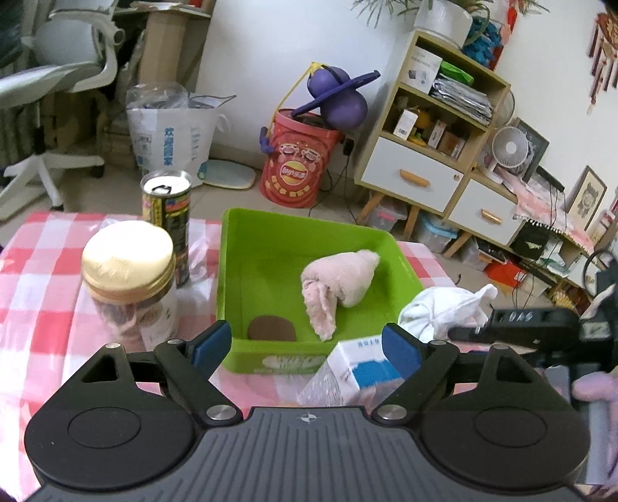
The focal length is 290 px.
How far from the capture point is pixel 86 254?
0.18 metres

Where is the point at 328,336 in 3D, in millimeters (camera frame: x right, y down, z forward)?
(23, 87, 326)

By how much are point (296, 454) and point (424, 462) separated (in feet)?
0.08

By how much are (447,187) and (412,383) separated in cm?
108.1

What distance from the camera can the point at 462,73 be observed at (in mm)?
699

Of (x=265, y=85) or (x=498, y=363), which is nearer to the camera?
(x=498, y=363)

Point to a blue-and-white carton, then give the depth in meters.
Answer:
[355,371], 0.185 meters

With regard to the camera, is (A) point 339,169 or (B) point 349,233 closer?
(B) point 349,233

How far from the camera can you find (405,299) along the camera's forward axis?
37.6 centimetres

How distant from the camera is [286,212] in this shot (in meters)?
1.10

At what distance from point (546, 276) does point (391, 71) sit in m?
1.27

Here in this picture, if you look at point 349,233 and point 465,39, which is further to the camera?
point 465,39

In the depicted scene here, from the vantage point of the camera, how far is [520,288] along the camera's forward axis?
1219mm

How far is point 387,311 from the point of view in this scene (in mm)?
395

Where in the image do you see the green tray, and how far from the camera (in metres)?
(309, 232), 0.404 metres

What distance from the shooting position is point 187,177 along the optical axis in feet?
0.88

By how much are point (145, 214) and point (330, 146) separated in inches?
35.19

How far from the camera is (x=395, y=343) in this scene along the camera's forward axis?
120mm

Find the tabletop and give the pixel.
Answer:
[39, 278]

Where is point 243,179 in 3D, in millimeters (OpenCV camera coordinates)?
(-276, -347, 1185)
